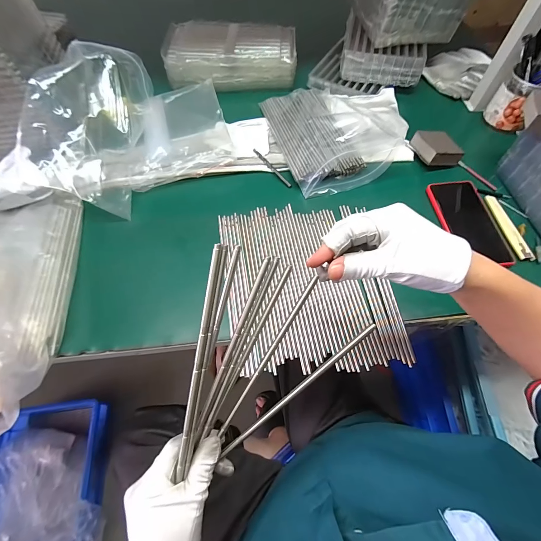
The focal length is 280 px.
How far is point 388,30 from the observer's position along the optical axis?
0.555m

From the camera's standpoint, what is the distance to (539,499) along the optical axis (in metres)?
0.170

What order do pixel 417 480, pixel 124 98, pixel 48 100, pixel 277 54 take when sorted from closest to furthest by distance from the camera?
pixel 417 480, pixel 48 100, pixel 124 98, pixel 277 54

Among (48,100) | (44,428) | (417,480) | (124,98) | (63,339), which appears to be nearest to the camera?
(417,480)

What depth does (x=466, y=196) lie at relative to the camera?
1.817 feet

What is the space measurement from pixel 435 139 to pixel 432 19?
25.8cm

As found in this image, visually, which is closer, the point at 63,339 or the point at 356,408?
the point at 63,339

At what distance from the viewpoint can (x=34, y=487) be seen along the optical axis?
0.769 meters

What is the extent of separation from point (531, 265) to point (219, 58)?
67.6 centimetres

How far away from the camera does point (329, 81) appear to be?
61.9 cm

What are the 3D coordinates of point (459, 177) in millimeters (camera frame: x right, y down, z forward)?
(342, -169, 512)

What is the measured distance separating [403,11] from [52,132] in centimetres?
65.3

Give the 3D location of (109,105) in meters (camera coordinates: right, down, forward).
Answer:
(-0.267, -0.273, 0.468)

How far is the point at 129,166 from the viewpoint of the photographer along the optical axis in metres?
0.505

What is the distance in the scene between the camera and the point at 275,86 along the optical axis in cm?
62.7

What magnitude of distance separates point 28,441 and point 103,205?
872 millimetres

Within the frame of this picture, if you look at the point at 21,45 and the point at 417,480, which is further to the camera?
the point at 21,45

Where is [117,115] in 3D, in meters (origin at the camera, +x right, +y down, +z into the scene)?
(-0.256, -0.260, 0.474)

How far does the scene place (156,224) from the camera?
49.8cm

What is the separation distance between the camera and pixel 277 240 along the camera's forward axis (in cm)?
45.3

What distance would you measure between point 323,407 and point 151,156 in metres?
0.541

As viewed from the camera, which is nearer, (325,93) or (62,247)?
(62,247)

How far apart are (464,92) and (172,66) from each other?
0.618 metres
